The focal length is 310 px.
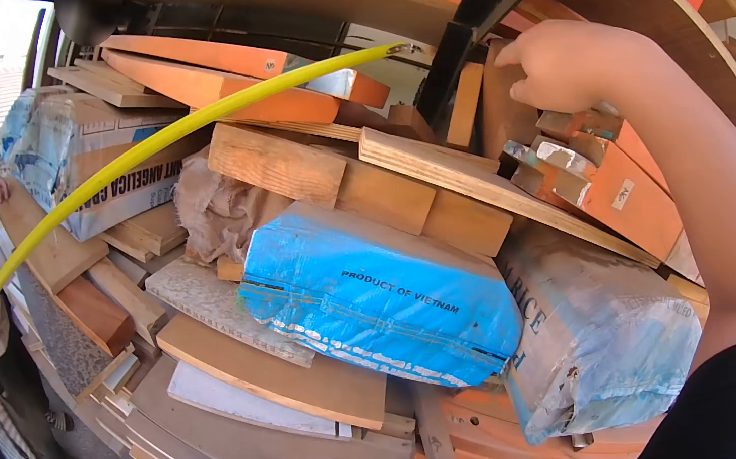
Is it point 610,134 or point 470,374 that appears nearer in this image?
point 610,134

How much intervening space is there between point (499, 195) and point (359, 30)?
635 mm

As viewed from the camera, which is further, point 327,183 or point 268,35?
point 268,35

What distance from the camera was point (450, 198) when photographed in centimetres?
36.4

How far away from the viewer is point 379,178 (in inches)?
14.20

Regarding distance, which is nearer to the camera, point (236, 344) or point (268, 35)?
point (236, 344)

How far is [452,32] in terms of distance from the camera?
452 mm

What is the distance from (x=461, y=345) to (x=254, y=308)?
0.250 m

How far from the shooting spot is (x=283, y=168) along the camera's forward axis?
1.175 feet

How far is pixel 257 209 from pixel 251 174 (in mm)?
145

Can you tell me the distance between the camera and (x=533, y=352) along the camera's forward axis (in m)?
0.301

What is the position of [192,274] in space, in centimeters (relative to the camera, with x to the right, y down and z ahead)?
(-30.7, 7.7, 47.0)

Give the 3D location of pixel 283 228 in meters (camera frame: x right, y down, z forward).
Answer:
(-0.086, -0.001, 0.308)

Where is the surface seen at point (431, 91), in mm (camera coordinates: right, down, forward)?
(119, -278, 569)

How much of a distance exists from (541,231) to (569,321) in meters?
0.180

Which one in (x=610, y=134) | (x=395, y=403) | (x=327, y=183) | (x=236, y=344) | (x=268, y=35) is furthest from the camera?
(x=268, y=35)

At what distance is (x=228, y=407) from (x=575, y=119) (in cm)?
59.2

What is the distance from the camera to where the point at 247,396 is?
39.2 cm

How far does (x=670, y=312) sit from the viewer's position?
0.226 metres

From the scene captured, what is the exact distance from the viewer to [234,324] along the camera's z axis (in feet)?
1.340

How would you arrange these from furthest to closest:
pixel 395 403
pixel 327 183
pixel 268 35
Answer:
pixel 268 35 → pixel 395 403 → pixel 327 183

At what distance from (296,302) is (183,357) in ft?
0.834

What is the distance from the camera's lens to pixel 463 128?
0.488 metres
